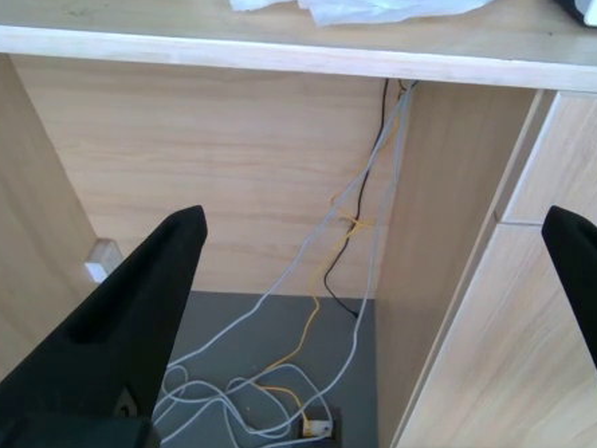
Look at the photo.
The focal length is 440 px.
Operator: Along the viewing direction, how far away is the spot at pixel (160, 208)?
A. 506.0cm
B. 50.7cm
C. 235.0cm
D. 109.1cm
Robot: D
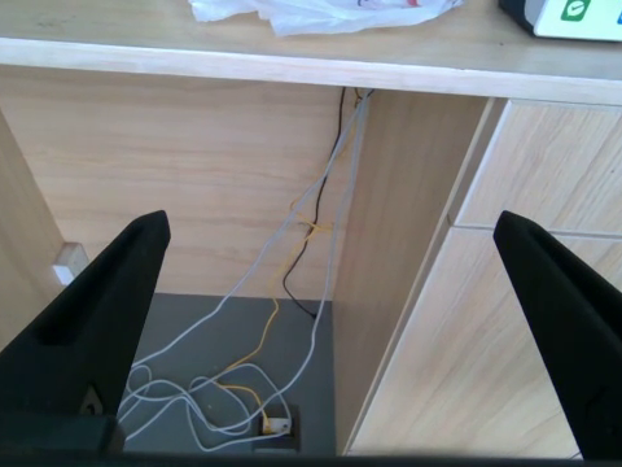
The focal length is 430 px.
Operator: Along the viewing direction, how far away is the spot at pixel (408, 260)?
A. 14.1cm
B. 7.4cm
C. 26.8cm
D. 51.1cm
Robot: D
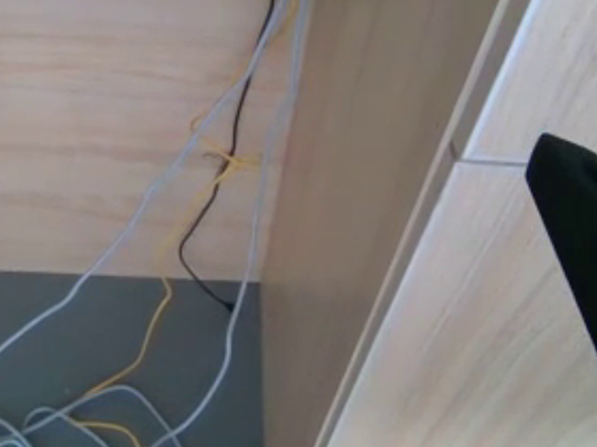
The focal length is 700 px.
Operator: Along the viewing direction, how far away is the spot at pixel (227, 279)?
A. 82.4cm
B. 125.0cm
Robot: B
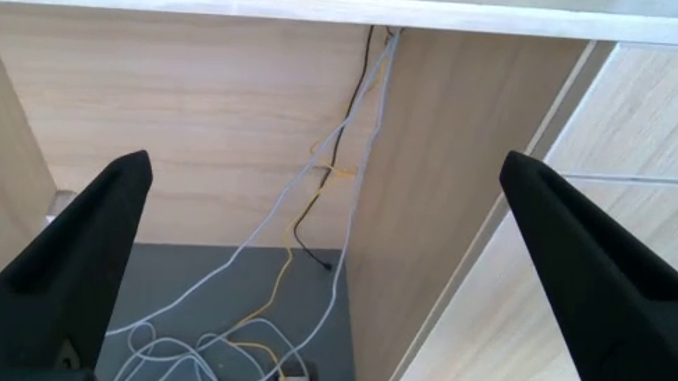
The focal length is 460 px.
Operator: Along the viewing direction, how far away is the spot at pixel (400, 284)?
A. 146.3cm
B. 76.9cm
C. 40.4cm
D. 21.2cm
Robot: B
